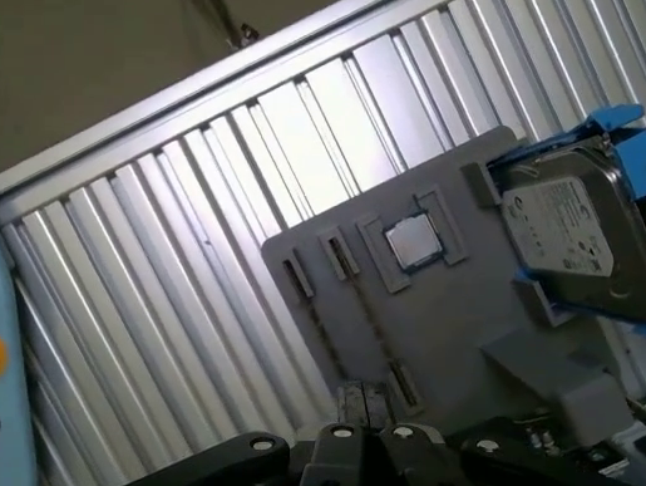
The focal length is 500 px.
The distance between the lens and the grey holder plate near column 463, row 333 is 369 millimetres.
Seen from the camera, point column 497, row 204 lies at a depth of 331 millimetres.
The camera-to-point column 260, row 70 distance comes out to 372 millimetres.
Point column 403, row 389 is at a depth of 359 millimetres.
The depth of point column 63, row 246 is 375 millimetres.
